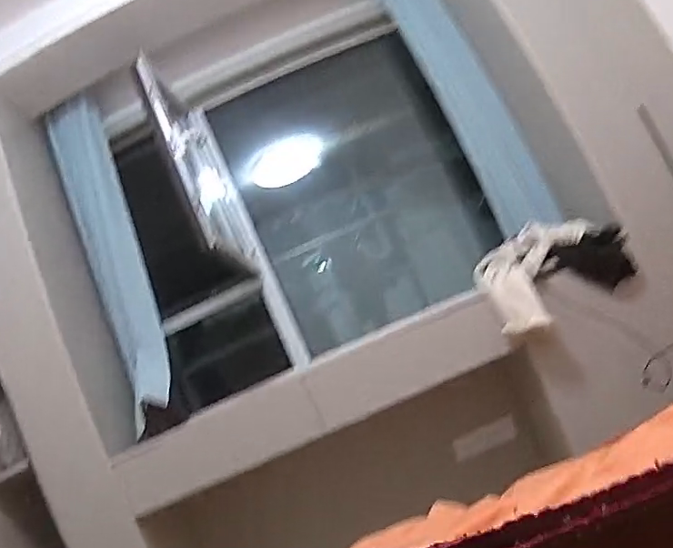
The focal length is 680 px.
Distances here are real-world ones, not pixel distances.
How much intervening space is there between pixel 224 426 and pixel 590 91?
165.0cm

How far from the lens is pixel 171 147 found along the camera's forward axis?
2.372 m

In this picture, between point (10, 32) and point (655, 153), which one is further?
point (10, 32)

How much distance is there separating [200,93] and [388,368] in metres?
1.643

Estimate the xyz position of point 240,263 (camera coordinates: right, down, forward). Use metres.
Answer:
(-0.360, -0.044, 2.561)

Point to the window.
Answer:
[342,200]

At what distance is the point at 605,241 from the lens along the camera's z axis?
2.060 m

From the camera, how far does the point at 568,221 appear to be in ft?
8.143

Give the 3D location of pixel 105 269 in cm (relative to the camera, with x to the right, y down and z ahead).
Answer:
(-92.5, -4.1, 263.8)

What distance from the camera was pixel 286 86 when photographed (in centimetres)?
310.8

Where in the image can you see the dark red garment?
(660,519)

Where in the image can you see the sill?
(417, 358)

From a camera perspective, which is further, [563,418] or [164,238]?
[164,238]

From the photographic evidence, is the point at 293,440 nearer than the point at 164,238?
Yes

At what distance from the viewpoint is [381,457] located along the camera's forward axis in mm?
2522

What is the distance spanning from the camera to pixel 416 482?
8.171 ft

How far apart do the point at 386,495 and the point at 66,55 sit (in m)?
2.184

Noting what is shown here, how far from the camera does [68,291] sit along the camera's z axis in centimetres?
238.9

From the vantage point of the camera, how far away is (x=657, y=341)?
196.9 cm

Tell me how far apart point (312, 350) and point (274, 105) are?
45.30 inches
